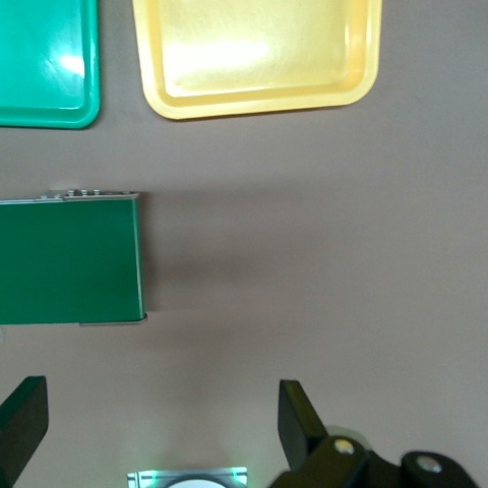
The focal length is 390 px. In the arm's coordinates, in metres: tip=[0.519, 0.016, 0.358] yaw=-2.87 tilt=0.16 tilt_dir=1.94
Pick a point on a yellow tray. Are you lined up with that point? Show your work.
Yellow tray: at (216, 56)
Where the gripper would land: (177, 216)
Gap right in the picture ~ 0.049 m
Gap up in the picture ~ 0.190 m
Picture right, in the arm's axes = (cos(yaw), sin(yaw)) = (cos(-2.87), sin(-2.87)) = (-0.963, -0.268)
Picture up, in the arm's axes = (-sin(yaw), cos(yaw)) = (0.268, -0.963)
Move = gap right * picture right + gap up * picture up = 0.049 * (-0.963, -0.268) + 0.190 * (0.268, -0.963) = (0.004, -0.196) m
Target = tip + move = (0.519, 0.016) + (0.004, -0.196) = (0.523, -0.180) m
Distance to move = sqrt(0.004**2 + (-0.196)**2) = 0.196 m
Lined up (within 0.02 m)? 0.196 >= 0.02, so no
